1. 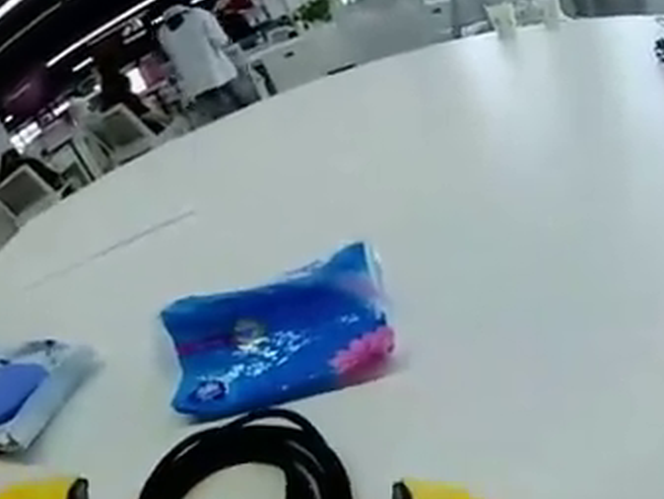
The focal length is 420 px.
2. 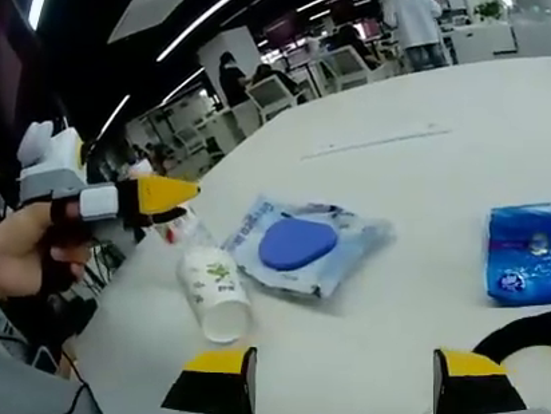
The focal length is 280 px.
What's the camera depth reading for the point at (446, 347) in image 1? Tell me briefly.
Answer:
206 millimeters.
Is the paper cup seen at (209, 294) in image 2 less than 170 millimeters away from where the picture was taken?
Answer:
no
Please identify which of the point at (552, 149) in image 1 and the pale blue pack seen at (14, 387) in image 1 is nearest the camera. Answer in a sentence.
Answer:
The pale blue pack seen at (14, 387) in image 1 is nearer the lens.
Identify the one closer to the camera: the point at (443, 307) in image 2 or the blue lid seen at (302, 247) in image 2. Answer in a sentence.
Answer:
I'd say the point at (443, 307) in image 2.
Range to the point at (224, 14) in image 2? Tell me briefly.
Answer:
Looks like 4605 millimeters.
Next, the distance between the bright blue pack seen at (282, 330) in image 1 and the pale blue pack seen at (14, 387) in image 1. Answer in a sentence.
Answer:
The distance is about 261 millimeters.
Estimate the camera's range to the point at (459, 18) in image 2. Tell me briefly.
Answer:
About 3252 millimeters from the camera.
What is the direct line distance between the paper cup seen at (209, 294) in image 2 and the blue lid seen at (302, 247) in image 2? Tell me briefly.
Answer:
115 millimeters
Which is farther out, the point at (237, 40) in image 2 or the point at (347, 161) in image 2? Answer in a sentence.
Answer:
That's the point at (237, 40) in image 2.
